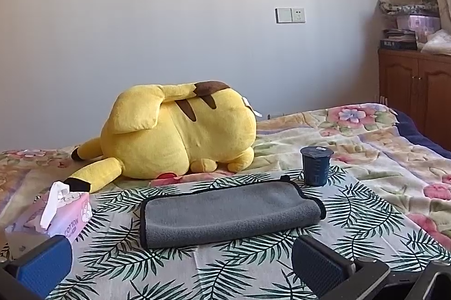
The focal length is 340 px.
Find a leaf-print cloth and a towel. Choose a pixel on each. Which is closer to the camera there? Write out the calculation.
Leaf-print cloth: pixel (181, 282), depth ≈ 41.1 cm
Towel: pixel (229, 215), depth ≈ 54.6 cm
Comparison: 41.1 < 54.6
Answer: leaf-print cloth
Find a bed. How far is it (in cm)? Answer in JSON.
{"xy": [425, 208], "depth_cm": 52.7}
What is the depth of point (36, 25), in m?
1.617
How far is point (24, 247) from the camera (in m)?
0.465
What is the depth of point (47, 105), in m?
1.767
